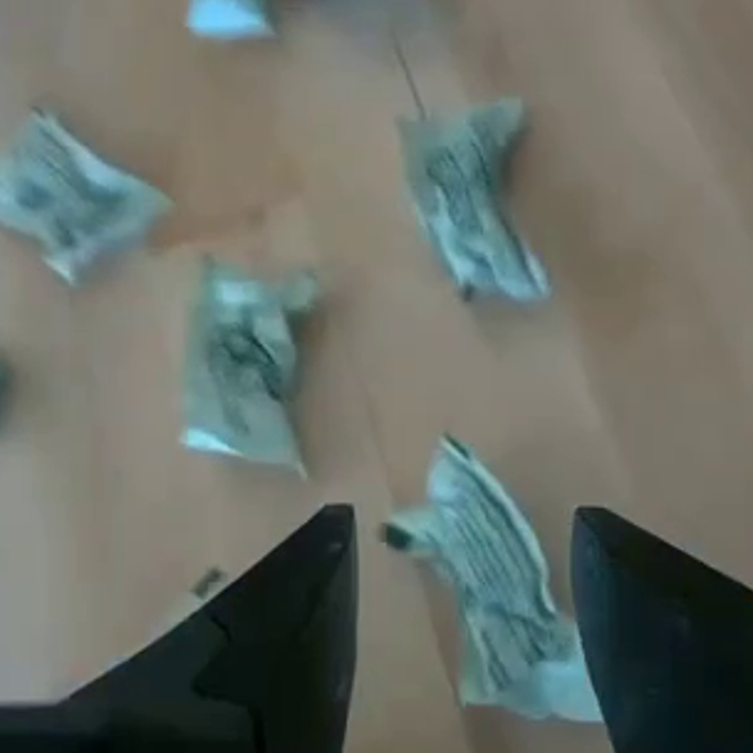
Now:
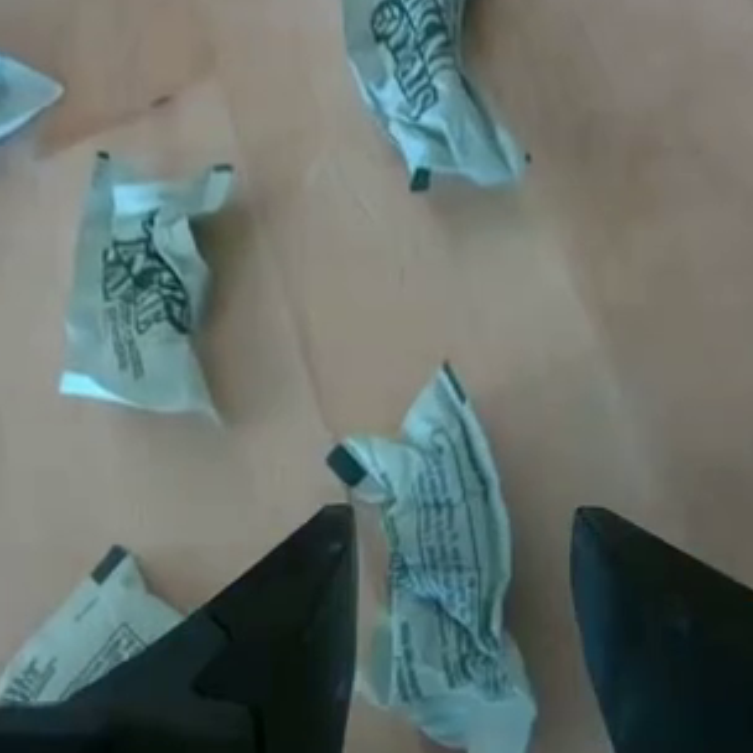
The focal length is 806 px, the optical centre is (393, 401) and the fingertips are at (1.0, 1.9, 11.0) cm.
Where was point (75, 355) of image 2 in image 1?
[190, 416]
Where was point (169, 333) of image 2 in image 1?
[268, 401]
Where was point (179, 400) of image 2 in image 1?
[276, 453]
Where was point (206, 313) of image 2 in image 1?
[296, 387]
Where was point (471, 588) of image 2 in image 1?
[522, 589]
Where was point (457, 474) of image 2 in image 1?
[485, 516]
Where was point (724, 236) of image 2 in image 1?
[693, 341]
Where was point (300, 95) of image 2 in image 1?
[369, 217]
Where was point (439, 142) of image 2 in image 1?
[483, 264]
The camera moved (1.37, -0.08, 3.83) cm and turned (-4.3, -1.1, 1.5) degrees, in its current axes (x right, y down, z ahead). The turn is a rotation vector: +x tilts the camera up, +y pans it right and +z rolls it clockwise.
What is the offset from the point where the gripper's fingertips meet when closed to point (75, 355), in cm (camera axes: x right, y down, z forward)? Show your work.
In image 1: (190, 416)
Lens distortion: small
Corrected for the turn = (190, 416) rotated by (4.3, 1.1, -1.5) degrees = (206, 361)
Shift in x = 206 - 75 = 131 px
Pixels from centre = 206 - 393 = -187 px
Depth = (focal length · move right - pixels from centre · move ahead) / shift = (806 · 1.37 - (-187) · 3.83) / 131 = (1104.22 - (-716.21)) / 131 = 1820.43 / 131 = 13.9 cm
Right of the camera = (x - centre x) · depth / focal length = (75 - 393) · 13.9 / 806 = -5.5 cm
Down from the camera = (y - centre y) · depth / focal length = (355 - 401) · 13.9 / 806 = -0.8 cm
Offset = (right, down, depth) - fingertips = (-5.5, -0.8, 13.9) - (1.0, 1.9, 11.0) = (-6.5, -2.7, 2.9) cm
Between the fingers? no
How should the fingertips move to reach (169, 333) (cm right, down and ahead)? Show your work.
In image 1: (268, 401)
Lens distortion: small
Corrected for the turn = (268, 401) rotated by (4.3, 1.1, -1.5) degrees = (283, 344)
Shift in x = 283 - 169 = 114 px
Pixels from centre = 283 - 393 = -110 px
Depth = (focal length · move right - pixels from centre · move ahead) / shift = (806 · 1.37 - (-110) · 3.83) / 114 = (1104.22 - (-421.3)) / 114 = 1525.52 / 114 = 13.4 cm
Right of the camera = (x - centre x) · depth / focal length = (169 - 393) · 13.4 / 806 = -3.7 cm
Down from the camera = (y - centre y) · depth / focal length = (333 - 401) · 13.4 / 806 = -1.1 cm
Offset = (right, down, depth) - fingertips = (-3.7, -1.1, 13.4) - (1.0, 1.9, 11.0) = (-4.7, -3.0, 2.4) cm
Between the fingers? no
